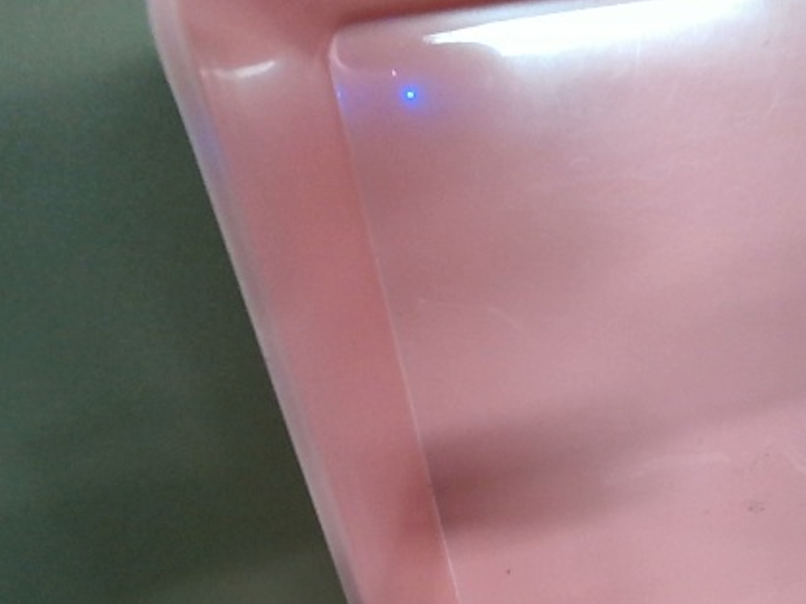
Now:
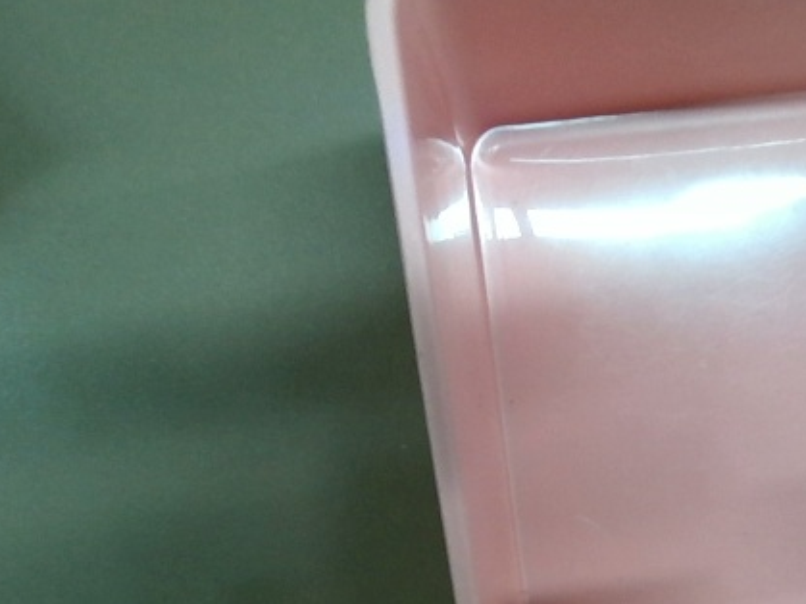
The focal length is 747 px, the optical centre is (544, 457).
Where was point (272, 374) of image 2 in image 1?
[152, 295]
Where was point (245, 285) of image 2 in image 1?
[106, 205]
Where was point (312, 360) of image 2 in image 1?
[192, 279]
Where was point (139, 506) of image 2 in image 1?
[42, 430]
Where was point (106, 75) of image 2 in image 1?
out of view
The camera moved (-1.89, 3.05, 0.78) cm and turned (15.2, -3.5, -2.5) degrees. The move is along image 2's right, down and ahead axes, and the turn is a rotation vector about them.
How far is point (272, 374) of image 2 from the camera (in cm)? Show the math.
Match in image 1: (152, 295)
Lens distortion: small
Without the rotation = (152, 295) rotated by (-15.2, 3.5, 2.5) degrees = (220, 482)
Disparity in y = 482 − 374 = 108 px
Pixels from centre = 482 − 457 = 25 px
Depth = (focal length × move down − pixels from centre × move ahead) / disparity = (747 × 3.05 − 25 × 0.78) / 108 = (2278.35 − 19.5) / 108 = 2258.85 / 108 = 20.9 cm
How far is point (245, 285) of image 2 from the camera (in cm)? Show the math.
Match in image 1: (106, 205)
Lens distortion: small
Without the rotation = (106, 205) rotated by (-15.2, 3.5, 2.5) degrees = (192, 400)
Disparity in y = 400 − 285 = 115 px
Pixels from centre = 400 − 457 = -57 px
Depth = (focal length × move down − pixels from centre × move ahead) / disparity = (747 × 3.05 − (-57) × 0.78) / 115 = (2278.35 − (-44.46)) / 115 = 2322.81 / 115 = 20.2 cm
